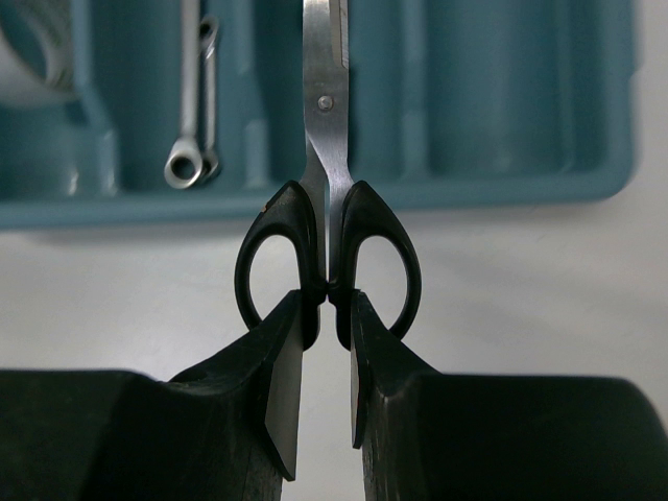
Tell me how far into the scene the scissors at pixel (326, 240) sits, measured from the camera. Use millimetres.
143 mm

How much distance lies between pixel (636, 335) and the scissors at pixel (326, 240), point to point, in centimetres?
33.7 cm

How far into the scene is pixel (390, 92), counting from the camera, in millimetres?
330 mm

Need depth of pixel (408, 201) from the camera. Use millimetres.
269 mm

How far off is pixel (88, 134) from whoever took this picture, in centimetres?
36.6 cm

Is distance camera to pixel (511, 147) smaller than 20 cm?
no

